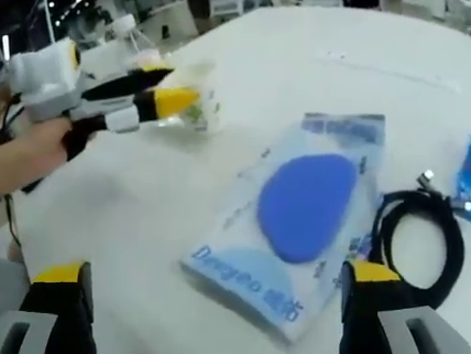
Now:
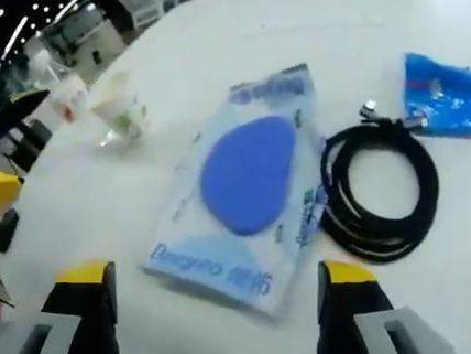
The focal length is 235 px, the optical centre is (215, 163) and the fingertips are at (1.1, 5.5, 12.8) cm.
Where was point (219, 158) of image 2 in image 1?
[282, 180]
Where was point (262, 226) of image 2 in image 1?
[306, 258]
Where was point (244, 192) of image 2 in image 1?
[299, 221]
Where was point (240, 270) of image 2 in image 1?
[274, 293]
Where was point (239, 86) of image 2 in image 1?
[314, 115]
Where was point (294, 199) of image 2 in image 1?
[341, 242]
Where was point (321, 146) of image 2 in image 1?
[379, 200]
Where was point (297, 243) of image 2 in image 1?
[332, 283]
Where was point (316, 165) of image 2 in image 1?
[369, 217]
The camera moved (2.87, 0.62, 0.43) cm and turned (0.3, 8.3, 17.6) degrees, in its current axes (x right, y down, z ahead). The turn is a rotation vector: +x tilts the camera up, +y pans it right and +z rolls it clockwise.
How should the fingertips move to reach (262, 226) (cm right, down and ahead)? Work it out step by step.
In image 1: (306, 258)
Lens distortion: too large to triangulate
Estimated depth ≈ 15.0 cm
Right of the camera ≈ 3.2 cm
Down from the camera ≈ 4.2 cm
Offset = (right, down, depth) - fingertips = (3.2, 4.2, 15.0) - (1.1, 5.5, 12.8) = (2.1, -1.3, 2.2) cm
Would closing now pinch that exact spot? no
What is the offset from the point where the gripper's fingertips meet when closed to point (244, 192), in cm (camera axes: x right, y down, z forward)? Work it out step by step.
In image 1: (299, 221)
Lens distortion: too large to triangulate
Estimated depth ≈ 16.9 cm
Right of the camera = (x - centre x) × depth / focal length = (244 - 215) × 16.9 / 235 = 2.1 cm
Down from the camera = (y - centre y) × depth / focal length = (192 - 163) × 16.9 / 235 = 2.1 cm
Offset = (right, down, depth) - fingertips = (2.1, 2.1, 16.9) - (1.1, 5.5, 12.8) = (1.0, -3.4, 4.1) cm
Would closing now pinch that exact spot? no
